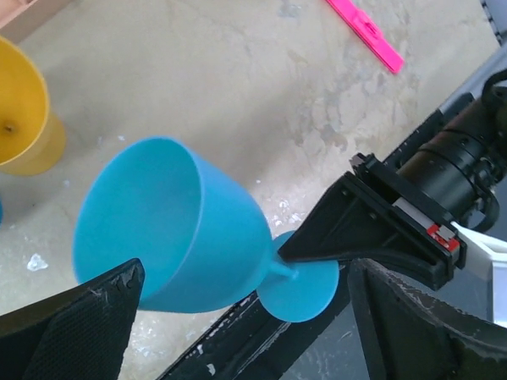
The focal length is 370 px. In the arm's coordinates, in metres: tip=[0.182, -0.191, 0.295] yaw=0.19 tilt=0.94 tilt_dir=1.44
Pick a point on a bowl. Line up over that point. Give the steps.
Bowl: at (179, 227)
Where the gripper would land: (230, 258)
Gap right in the image ≈ -0.019 m
Gap up in the image ≈ 0.015 m
Image right, in the arm's axes = (cos(yaw), sin(yaw)) = (cos(0.19), sin(0.19)) = (0.982, 0.189)
Image up, in the arm's axes = (-sin(yaw), cos(yaw)) = (-0.189, 0.982)
Move = gap right × image right + gap up × image up = -0.019 × (0.982, 0.189) + 0.015 × (-0.189, 0.982) = (-0.021, 0.011) m
New position = tip + move = (0.182, -0.191) + (-0.021, 0.011) = (0.161, -0.180) m
Length of the move = √((-0.021)² + 0.011²) = 0.024 m
Lined up to begin with (within 0.02 m)? 0.024 ≥ 0.02, so no
